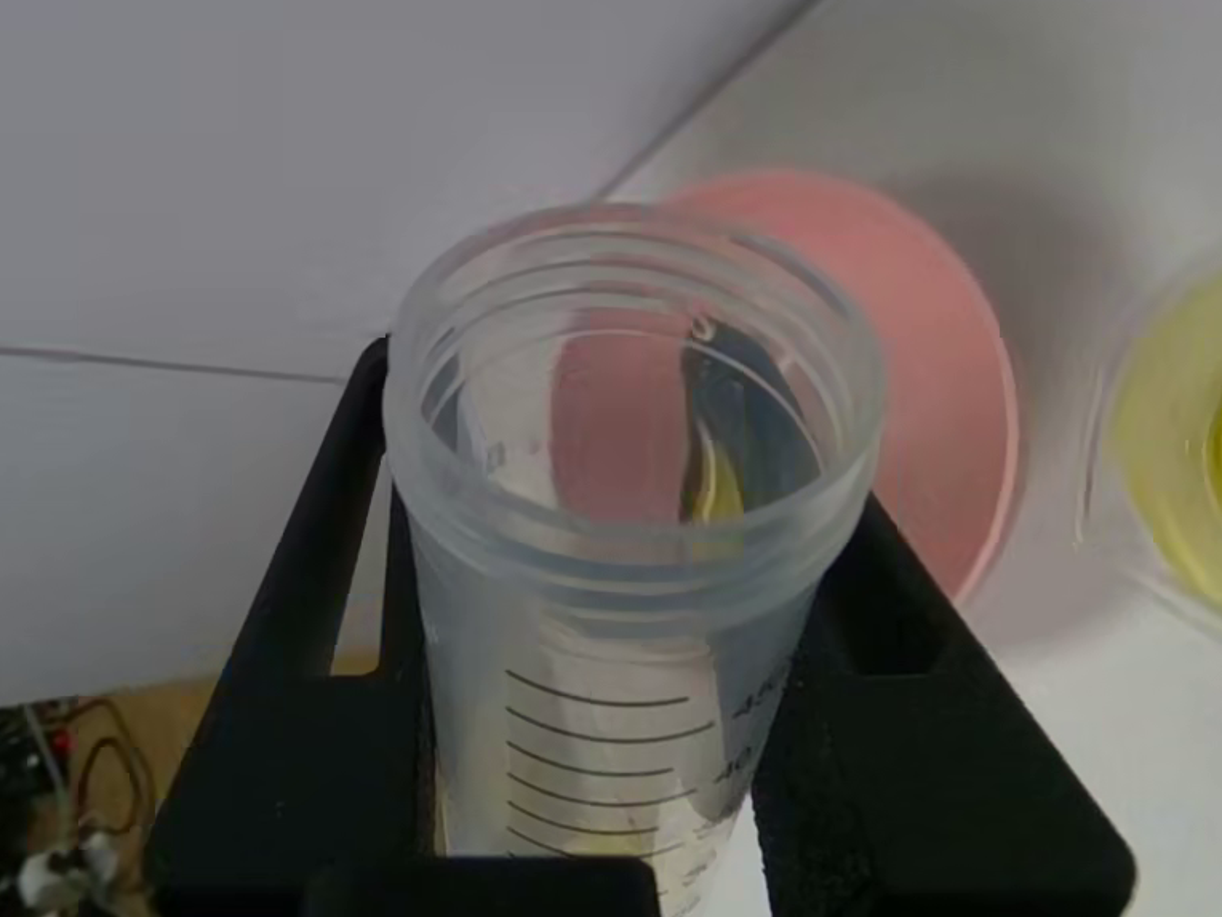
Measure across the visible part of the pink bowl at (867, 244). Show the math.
Physical size ≈ 10.9 cm
Edge pixels: (778, 172), (1010, 509)
Apparent size = √((1010 - 778)² + (509 - 172)²) = 409 px
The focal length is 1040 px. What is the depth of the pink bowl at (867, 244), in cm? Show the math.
Depth = focal length × physical size / apparent size = 1040 × 10.9 / 409 = 27.7 cm
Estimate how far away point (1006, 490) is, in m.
0.240
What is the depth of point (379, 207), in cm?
37.8
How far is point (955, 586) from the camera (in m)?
0.255
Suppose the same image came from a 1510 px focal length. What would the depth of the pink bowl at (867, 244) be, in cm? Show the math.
Depth = focal length × physical size / apparent size = 1510 × 10.9 / 409 = 40.2 cm
